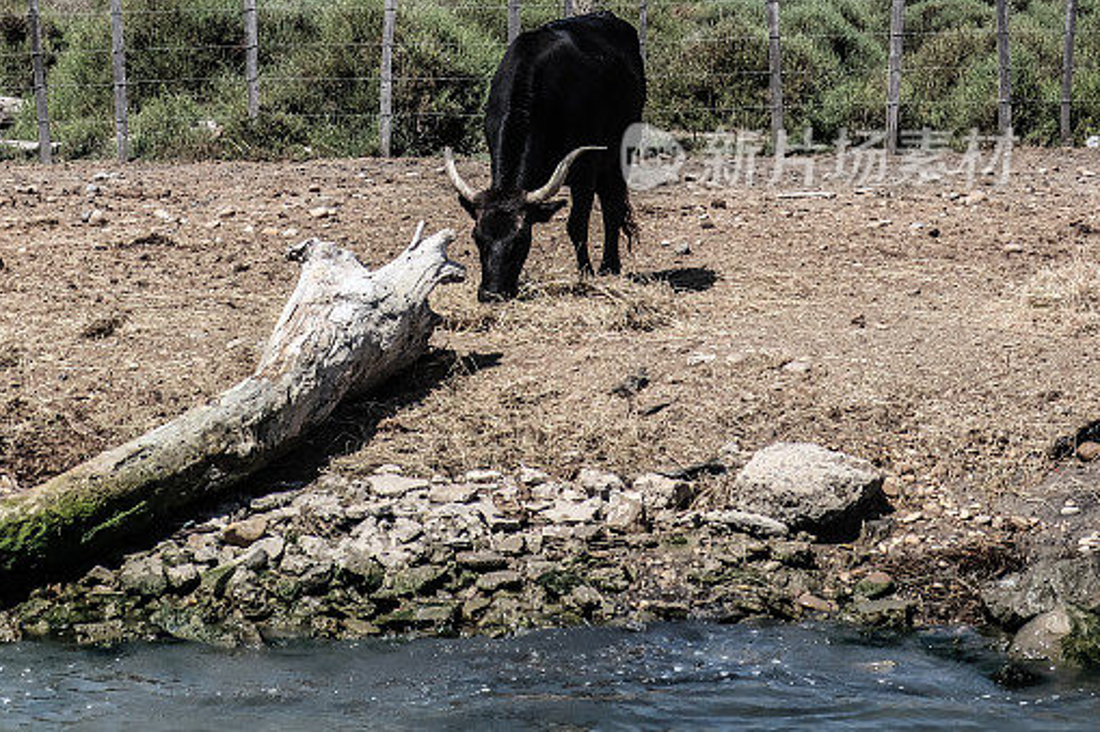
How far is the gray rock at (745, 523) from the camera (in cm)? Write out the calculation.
Edges: (704, 513), (789, 533)
Physical size ≈ 33.6 cm
Size in the image = √((789 - 704)² + (533 - 513)²) = 87 px
Focal length ≈ 3390 px
Depth = focal length · physical size / size in the image = 3390 · 33.6 / 87 = 1309.2 cm
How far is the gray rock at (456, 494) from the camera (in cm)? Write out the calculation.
Edges: (428, 495), (477, 494)
Physical size ≈ 19.9 cm
Size in the image = √((477 - 428)² + (495 - 494)²) = 49 px
Depth = focal length · physical size / size in the image = 3390 · 19.9 / 49 = 1376.8 cm
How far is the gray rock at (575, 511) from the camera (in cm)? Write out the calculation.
Edges: (540, 513), (600, 510)
Physical size ≈ 23.5 cm
Size in the image = √((600 - 540)² + (513 - 510)²) = 60 px
Depth = focal length · physical size / size in the image = 3390 · 23.5 / 60 = 1327.8 cm
